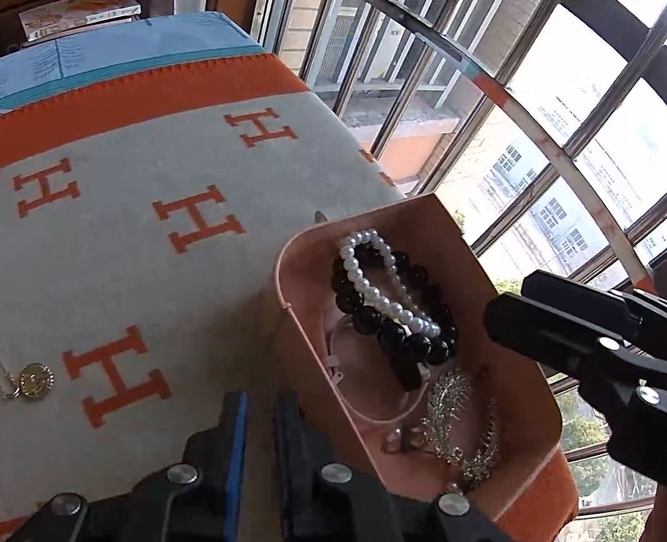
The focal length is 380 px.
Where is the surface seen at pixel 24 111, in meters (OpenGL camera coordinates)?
(-0.257, 0.148, -0.230)

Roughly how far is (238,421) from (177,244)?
150 millimetres

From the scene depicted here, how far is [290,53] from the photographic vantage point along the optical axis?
90.9 centimetres

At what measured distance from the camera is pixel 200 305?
7.97 inches

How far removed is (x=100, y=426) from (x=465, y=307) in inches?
8.87

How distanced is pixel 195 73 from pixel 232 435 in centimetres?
33.7

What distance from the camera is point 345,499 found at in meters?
0.07

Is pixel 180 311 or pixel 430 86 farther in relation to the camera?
pixel 430 86

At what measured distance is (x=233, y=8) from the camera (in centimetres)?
70.8

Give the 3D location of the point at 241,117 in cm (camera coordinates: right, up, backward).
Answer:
(-7.2, 12.9, -29.5)

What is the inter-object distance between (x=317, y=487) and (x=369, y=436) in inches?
5.03

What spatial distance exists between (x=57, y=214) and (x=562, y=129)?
49.6cm

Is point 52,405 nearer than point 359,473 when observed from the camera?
No

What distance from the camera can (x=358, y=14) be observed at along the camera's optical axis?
3.419ft

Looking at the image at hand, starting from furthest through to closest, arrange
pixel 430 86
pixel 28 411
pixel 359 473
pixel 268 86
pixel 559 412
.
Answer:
pixel 430 86 > pixel 268 86 > pixel 559 412 > pixel 28 411 > pixel 359 473

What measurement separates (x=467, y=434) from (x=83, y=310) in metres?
0.23

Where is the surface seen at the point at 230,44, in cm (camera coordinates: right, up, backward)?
(-10.3, 25.6, -36.3)

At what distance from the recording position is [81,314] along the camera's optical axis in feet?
0.57

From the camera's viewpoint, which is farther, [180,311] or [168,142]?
[168,142]

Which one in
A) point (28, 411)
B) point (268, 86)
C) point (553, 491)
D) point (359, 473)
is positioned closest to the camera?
point (359, 473)

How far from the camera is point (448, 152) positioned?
1.675 ft

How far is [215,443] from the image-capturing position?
85 millimetres

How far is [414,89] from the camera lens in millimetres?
524
